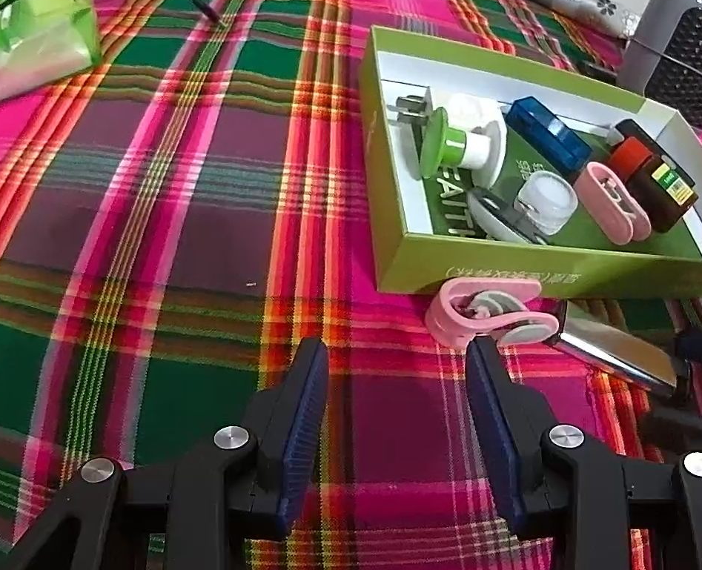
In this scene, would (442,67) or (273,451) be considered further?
(442,67)

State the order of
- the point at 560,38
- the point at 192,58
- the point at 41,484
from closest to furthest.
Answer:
the point at 41,484, the point at 192,58, the point at 560,38

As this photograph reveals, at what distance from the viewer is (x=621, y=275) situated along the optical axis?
169mm

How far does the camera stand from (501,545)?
0.408 ft

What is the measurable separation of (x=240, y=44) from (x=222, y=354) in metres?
0.192

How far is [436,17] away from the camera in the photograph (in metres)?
0.328

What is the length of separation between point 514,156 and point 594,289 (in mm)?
92

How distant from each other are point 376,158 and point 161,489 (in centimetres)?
14.5

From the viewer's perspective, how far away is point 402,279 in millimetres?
161

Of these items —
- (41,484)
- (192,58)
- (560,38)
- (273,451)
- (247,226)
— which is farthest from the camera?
(560,38)

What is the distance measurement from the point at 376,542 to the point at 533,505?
70 millimetres

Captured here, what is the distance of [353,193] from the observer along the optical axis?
0.194 m

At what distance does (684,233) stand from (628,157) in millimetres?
66

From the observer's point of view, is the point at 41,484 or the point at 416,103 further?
the point at 416,103

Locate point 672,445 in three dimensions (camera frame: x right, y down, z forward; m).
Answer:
(0.118, 0.065, 0.133)

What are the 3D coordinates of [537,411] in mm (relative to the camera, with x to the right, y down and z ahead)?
(38, 27, 87)

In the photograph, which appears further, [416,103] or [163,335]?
[416,103]

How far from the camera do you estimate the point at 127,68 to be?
213 millimetres

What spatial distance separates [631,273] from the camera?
16.8 centimetres

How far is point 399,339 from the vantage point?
16.0cm

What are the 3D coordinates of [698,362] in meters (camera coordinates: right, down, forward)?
(0.160, 0.042, 0.166)

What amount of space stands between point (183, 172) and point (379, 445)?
13.5cm

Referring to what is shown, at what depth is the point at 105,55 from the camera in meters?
0.216
